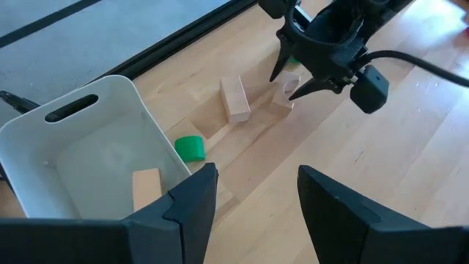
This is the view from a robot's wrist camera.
Prompt: To line up the gripper with the green block near 189,144, which way, left or right, should the gripper be moved in the camera's view?
Response: left

Prompt: Would you disagree or agree that, from the camera's view, the green block near 189,144 is not on the gripper's right?
Response: agree

